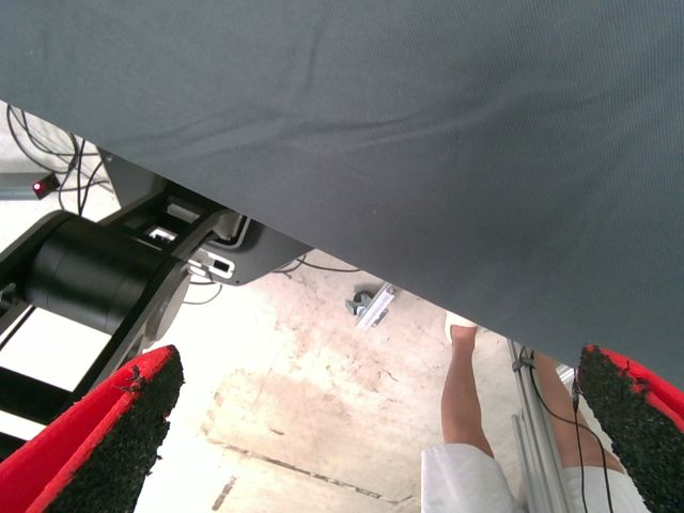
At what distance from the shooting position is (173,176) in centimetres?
22.2

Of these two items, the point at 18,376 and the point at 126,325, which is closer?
the point at 18,376

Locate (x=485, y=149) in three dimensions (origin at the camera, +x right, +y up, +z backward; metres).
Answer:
(0.066, 0.054, -0.193)

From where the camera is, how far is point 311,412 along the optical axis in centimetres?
191.8

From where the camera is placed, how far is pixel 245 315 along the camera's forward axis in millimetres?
1581

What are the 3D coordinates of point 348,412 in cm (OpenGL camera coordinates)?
(1.9, -67.5, -187.9)

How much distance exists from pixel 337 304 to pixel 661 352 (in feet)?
4.104

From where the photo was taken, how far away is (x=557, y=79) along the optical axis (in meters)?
0.171

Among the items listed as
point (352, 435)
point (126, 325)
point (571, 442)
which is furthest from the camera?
point (352, 435)

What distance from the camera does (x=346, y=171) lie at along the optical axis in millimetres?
209

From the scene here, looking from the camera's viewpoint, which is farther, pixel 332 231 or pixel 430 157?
pixel 332 231

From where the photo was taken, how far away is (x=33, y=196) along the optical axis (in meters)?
1.136

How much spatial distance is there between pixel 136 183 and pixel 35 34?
69.8cm

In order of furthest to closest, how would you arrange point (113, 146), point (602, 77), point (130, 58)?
point (113, 146) > point (130, 58) > point (602, 77)

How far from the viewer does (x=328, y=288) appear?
4.724 ft

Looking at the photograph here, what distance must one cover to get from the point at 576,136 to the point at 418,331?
1.376 meters

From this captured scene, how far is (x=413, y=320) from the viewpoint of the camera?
1.480 meters

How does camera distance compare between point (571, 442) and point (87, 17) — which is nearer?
point (87, 17)

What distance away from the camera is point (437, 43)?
0.169 metres

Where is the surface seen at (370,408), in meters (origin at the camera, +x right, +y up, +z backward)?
(0.114, -0.649, -1.845)

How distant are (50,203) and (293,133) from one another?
4.313 feet

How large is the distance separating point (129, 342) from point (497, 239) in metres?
0.383
